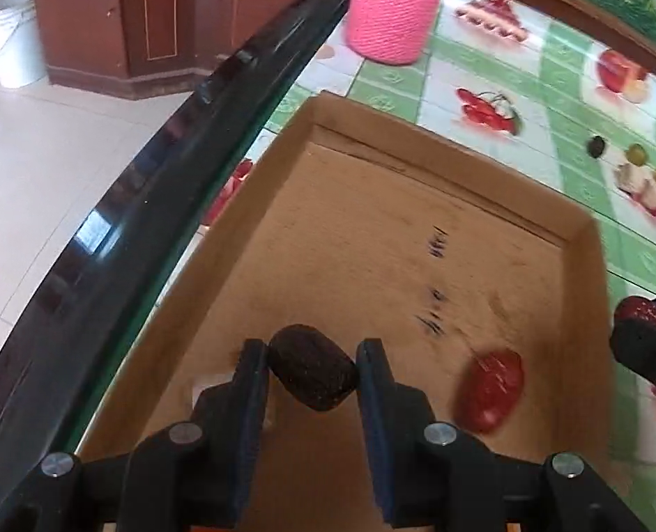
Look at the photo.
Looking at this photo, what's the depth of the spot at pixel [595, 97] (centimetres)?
42.2 centimetres.

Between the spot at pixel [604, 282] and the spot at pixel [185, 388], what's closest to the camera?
The spot at pixel [185, 388].

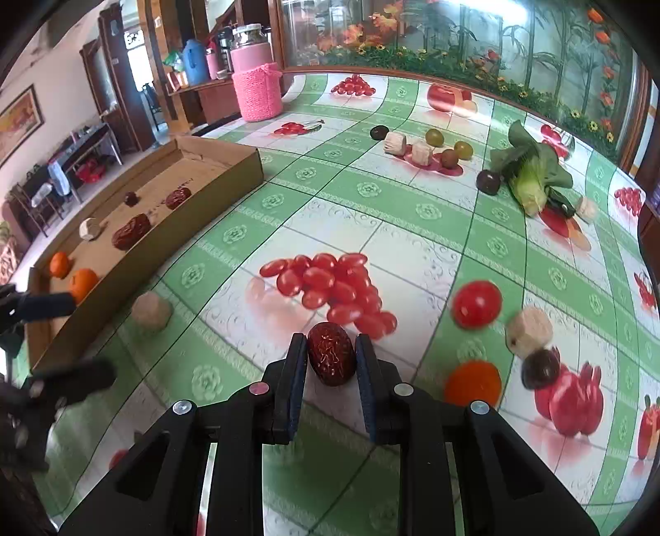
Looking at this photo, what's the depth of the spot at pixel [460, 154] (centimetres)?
25.4 centimetres.

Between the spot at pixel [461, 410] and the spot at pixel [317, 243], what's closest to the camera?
The spot at pixel [461, 410].

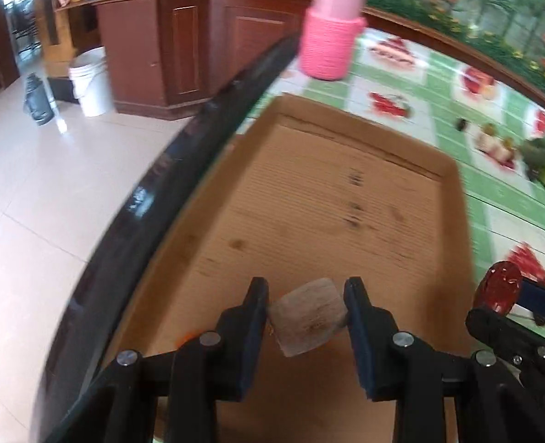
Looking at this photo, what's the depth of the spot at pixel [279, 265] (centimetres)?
20.1 centimetres.

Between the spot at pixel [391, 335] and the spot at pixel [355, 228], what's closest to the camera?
The spot at pixel [391, 335].

